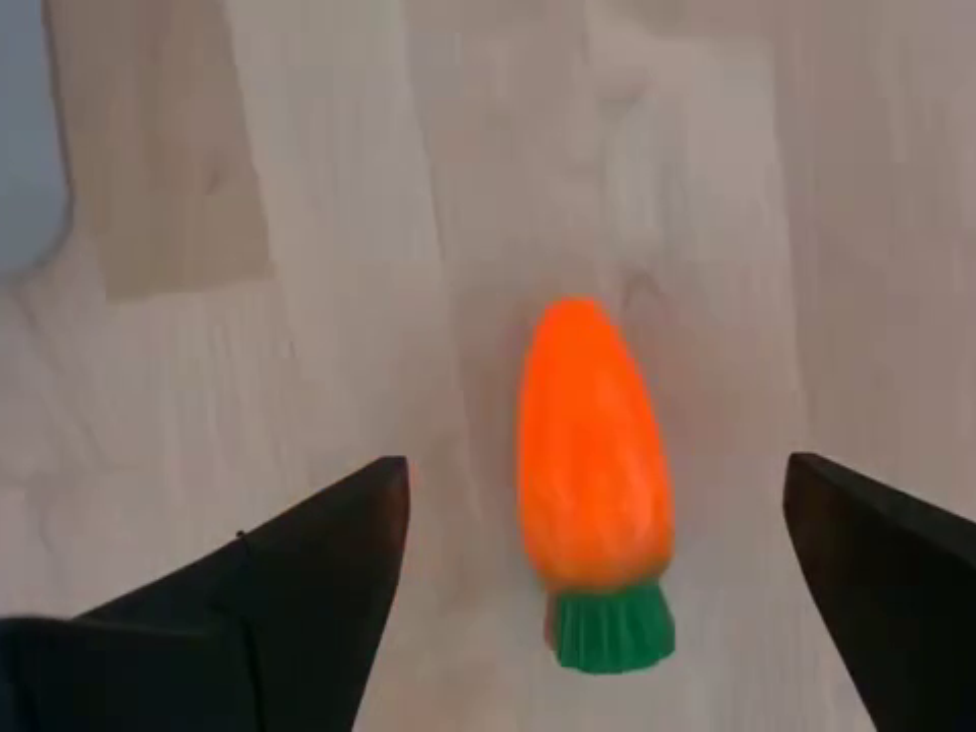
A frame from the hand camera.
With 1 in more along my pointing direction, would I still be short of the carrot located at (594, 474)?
Yes.
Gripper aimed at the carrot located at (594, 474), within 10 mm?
No.
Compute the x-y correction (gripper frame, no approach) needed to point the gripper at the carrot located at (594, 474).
Right by 0.2 in; down by 0.9 in.
